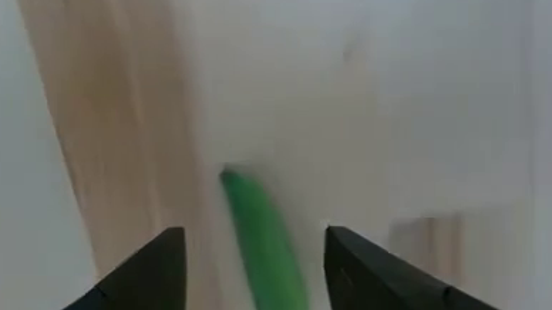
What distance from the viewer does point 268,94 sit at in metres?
0.130

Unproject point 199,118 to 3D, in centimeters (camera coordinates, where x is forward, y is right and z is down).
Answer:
(13.0, -2.2, -1.0)

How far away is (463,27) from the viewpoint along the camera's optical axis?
0.133 m

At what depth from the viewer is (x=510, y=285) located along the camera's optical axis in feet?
0.508

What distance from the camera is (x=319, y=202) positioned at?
0.460 feet

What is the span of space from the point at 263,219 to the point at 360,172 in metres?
0.032

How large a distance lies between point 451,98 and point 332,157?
0.037 metres

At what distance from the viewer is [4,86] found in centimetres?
12.0

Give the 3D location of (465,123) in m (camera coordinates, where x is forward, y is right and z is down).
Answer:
(0.140, 0.053, -0.009)

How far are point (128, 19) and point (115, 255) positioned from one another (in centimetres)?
7.0

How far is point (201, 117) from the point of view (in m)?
0.130

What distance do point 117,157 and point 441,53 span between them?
9.5cm

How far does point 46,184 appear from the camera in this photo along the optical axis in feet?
0.420

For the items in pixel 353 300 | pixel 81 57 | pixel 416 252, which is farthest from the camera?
pixel 416 252

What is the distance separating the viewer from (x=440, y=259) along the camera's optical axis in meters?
0.150

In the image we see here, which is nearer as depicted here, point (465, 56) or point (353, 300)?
point (353, 300)

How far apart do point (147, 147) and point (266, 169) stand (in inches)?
1.39

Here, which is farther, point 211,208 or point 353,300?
point 211,208

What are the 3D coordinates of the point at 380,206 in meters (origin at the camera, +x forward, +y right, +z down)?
(0.143, 0.031, 0.016)

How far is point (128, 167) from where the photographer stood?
13.0 cm

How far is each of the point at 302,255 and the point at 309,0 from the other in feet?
0.242

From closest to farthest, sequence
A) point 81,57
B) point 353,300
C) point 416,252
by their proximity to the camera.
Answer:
1. point 353,300
2. point 81,57
3. point 416,252

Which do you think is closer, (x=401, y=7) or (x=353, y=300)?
(x=353, y=300)
